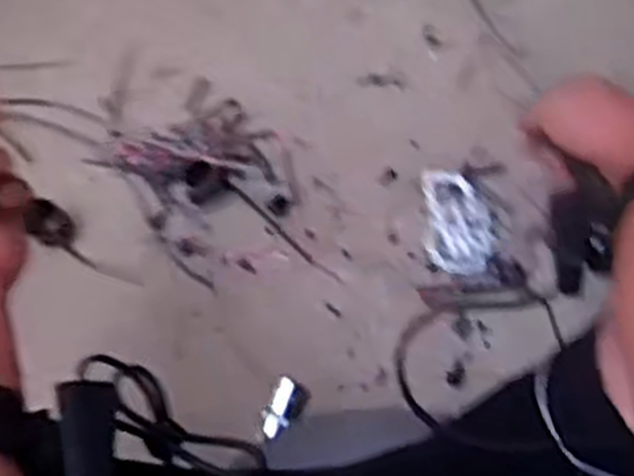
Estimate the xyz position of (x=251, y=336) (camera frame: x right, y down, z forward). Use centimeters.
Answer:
(-5.5, 8.6, 86.0)

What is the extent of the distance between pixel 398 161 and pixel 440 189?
48 millimetres

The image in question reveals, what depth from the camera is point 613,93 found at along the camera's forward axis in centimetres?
68.3

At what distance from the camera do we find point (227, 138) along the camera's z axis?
35.80 inches

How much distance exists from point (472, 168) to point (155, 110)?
318mm

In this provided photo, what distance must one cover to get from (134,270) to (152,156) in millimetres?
107

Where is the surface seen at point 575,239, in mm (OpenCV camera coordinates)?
(163, 1, 593)

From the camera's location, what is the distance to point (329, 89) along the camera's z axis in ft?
2.962

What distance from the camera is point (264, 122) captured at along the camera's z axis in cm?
91.5

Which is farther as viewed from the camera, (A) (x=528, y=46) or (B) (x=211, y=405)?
(A) (x=528, y=46)

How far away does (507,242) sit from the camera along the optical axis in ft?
2.827

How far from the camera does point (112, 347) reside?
859 mm

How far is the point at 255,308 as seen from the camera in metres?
0.866

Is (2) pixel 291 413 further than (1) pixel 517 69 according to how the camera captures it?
No

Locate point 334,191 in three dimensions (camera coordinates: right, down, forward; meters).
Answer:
(0.018, -0.043, 0.893)

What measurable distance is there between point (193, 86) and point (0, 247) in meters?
0.412

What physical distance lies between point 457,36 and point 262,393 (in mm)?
386

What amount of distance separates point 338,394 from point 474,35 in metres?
0.370

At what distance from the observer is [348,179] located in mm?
894

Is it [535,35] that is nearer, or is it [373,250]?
[373,250]

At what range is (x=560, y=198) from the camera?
60.3cm
